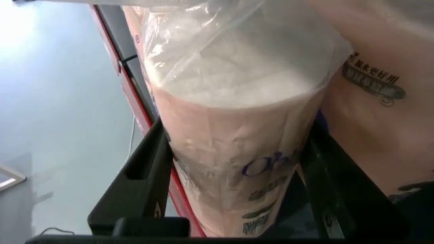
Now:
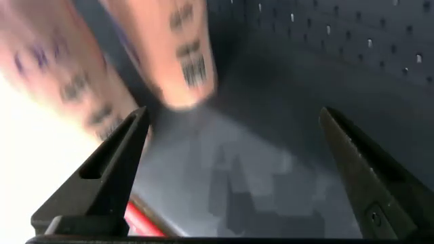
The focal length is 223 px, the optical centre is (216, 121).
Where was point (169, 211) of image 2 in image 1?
out of view
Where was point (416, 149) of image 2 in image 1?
out of view
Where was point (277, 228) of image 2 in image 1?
out of view
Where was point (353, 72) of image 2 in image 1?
out of view
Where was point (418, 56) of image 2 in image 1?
out of view
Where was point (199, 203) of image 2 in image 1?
out of view
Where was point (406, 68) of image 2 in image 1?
out of view
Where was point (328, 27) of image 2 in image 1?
out of view
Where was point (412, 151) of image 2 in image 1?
out of view
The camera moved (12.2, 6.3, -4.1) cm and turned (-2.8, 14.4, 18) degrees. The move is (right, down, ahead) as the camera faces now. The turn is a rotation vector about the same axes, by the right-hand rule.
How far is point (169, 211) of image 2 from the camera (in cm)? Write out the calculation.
Match in image 1: out of view, so can't triangulate
Estimated depth ≈ 23.1 cm
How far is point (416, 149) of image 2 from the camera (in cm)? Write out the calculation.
Match in image 1: out of view, so can't triangulate
Estimated depth ≈ 23.7 cm
